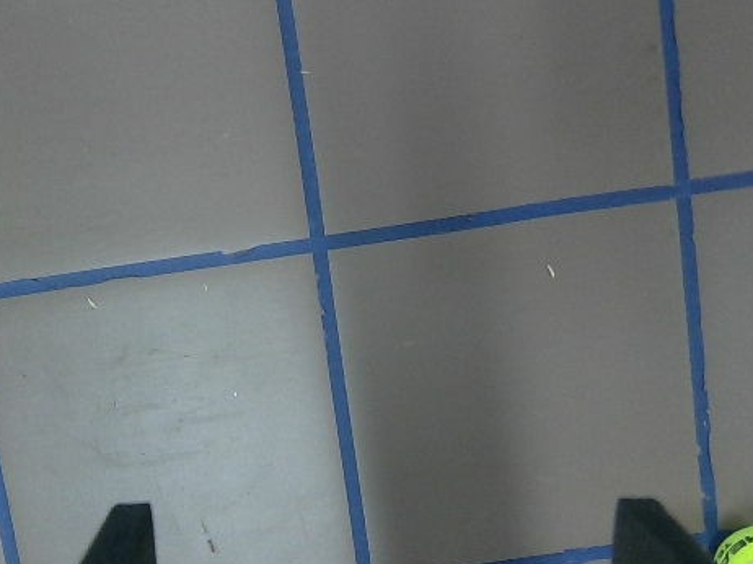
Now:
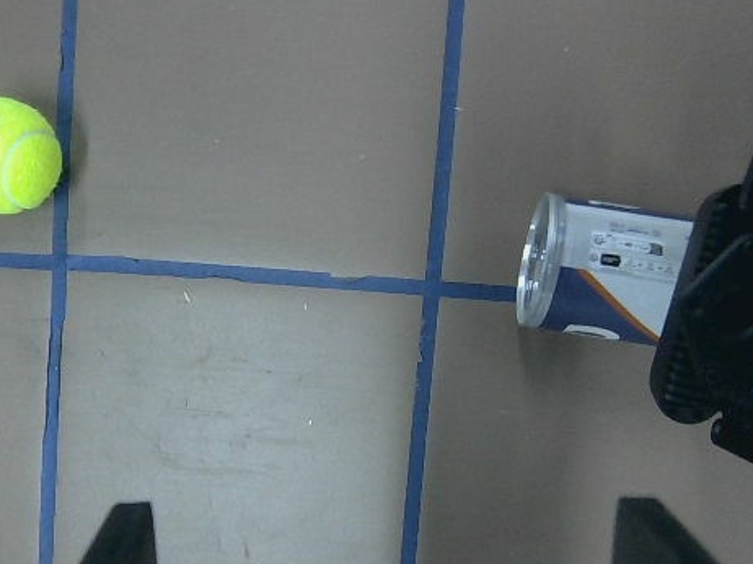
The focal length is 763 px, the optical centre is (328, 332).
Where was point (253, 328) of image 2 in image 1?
[161, 318]
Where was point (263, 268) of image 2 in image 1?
[157, 260]
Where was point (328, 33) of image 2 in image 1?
[166, 25]
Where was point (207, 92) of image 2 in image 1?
[65, 105]
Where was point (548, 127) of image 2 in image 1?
[390, 72]
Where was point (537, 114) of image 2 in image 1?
[377, 62]
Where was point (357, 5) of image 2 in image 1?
out of view
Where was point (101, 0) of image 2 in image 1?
out of view
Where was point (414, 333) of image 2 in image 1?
[312, 289]
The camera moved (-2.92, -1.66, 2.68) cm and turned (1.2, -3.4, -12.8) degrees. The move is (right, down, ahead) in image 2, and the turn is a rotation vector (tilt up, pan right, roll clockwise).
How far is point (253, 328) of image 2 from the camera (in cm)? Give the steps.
Match in image 1: (161, 318)
Lens distortion: small
Corrected for the turn = (161, 318) rotated by (-1.2, 3.4, 12.8) degrees = (213, 303)
Disparity in x = 213 - 253 = -40 px
Pixels from centre = 213 - 328 = -115 px
Depth = (focal length * move right - pixels from centre * move ahead) / disparity = (763 * (-2.92) - (-115) * 2.68) / (-40) = (-2227.96 - (-308.2)) / (-40) = -1919.76 / (-40) = 48.0 cm
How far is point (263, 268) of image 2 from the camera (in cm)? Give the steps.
Match in image 1: (157, 260)
Lens distortion: small
Corrected for the turn = (157, 260) rotated by (-1.2, 3.4, 12.8) degrees = (222, 246)
Disparity in x = 222 - 263 = -41 px
Pixels from centre = 222 - 328 = -106 px
Depth = (focal length * move right - pixels from centre * move ahead) / disparity = (763 * (-2.92) - (-106) * 2.68) / (-41) = (-2227.96 - (-284.08)) / (-41) = -1943.88 / (-41) = 47.4 cm
